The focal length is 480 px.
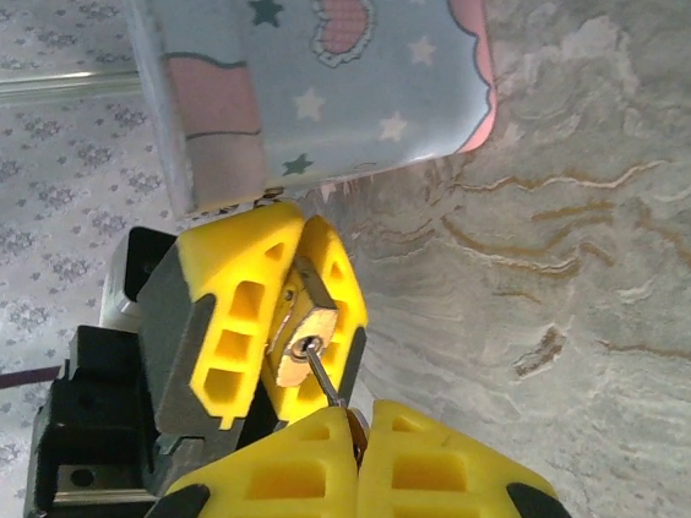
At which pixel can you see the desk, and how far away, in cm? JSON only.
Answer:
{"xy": [608, 263], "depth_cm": 9.6}

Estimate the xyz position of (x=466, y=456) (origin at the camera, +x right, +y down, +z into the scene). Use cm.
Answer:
(1.8, 2.9, 7.1)

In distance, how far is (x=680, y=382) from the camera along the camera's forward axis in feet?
0.286

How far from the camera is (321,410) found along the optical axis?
88 millimetres

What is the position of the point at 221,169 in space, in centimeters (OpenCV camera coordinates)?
(-2.5, -1.8, 9.8)

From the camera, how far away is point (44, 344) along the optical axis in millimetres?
690

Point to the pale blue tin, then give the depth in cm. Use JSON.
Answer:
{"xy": [363, 67], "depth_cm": 10.4}

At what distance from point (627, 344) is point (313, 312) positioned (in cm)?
7.3

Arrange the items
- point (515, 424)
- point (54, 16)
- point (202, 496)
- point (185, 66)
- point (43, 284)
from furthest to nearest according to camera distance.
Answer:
point (43, 284) → point (54, 16) → point (515, 424) → point (185, 66) → point (202, 496)

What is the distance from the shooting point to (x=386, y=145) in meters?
0.110

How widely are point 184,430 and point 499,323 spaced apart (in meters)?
0.092

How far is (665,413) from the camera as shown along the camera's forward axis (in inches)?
3.60

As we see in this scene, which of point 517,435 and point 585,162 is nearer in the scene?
point 585,162

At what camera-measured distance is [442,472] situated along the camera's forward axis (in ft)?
0.236

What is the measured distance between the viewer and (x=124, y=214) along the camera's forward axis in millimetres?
761

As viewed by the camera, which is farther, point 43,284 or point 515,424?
point 43,284

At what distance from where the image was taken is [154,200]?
0.780 metres

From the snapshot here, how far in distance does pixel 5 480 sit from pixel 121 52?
64.2cm

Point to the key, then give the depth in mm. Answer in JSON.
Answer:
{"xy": [324, 377], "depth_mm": 135}

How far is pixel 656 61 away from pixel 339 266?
0.098 m

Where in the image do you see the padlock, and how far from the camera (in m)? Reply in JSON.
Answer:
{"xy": [299, 331], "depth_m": 0.130}
